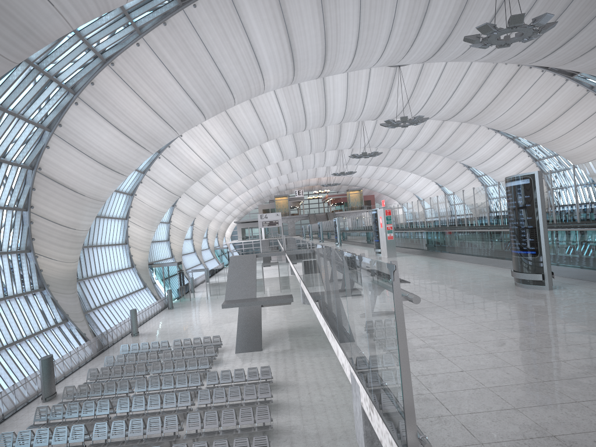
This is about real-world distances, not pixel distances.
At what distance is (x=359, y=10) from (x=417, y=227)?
1205cm

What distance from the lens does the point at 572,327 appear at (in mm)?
5446

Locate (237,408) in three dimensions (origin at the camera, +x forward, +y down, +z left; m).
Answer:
(18.82, 6.74, 2.22)

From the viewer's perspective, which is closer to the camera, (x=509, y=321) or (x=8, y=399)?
(x=509, y=321)

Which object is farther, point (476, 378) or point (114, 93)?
point (114, 93)

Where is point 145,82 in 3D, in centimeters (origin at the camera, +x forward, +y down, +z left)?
(2682, -733, 791)

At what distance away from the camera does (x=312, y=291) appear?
373 inches

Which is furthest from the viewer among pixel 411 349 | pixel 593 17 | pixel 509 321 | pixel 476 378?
pixel 593 17

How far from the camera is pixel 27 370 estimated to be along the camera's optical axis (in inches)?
950

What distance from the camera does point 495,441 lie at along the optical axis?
290 cm

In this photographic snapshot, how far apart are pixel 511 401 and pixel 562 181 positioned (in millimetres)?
10074

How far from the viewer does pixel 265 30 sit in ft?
88.7

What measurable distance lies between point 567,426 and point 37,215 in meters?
29.7

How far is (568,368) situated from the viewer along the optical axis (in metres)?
4.09

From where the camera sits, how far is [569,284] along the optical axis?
8.46m

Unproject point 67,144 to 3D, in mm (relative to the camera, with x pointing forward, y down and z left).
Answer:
(27080, -4138, 12077)

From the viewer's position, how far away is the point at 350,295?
443cm

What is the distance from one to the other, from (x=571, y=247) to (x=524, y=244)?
1506mm

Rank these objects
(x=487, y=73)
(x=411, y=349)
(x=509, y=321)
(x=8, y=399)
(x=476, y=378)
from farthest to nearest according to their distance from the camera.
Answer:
(x=487, y=73) → (x=8, y=399) → (x=509, y=321) → (x=411, y=349) → (x=476, y=378)

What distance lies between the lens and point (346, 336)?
492cm

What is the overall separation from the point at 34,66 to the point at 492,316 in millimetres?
21129

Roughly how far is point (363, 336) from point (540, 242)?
5.42 metres

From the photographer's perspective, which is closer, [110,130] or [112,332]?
[110,130]
